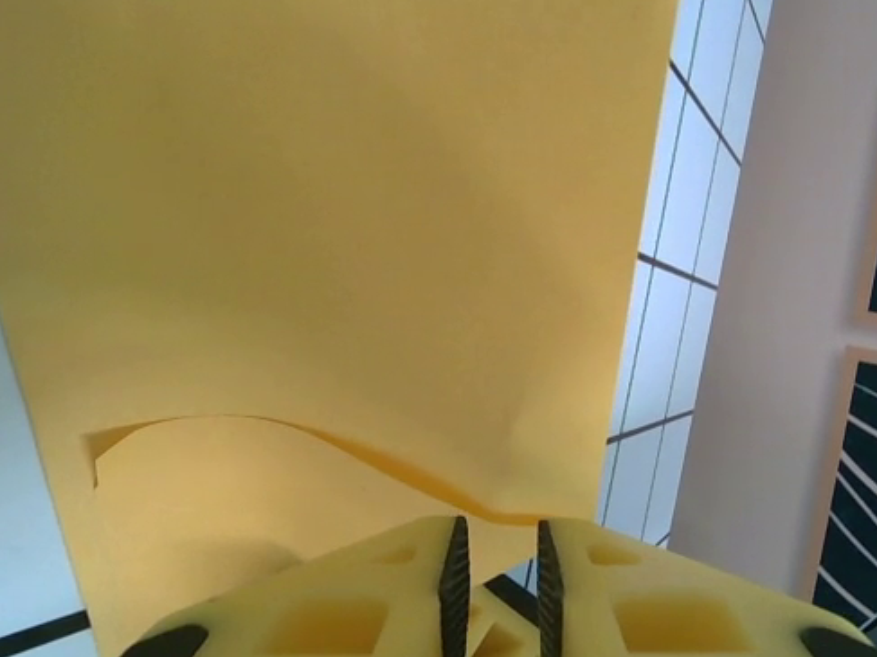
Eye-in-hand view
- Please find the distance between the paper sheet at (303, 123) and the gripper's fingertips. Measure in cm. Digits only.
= 10.0
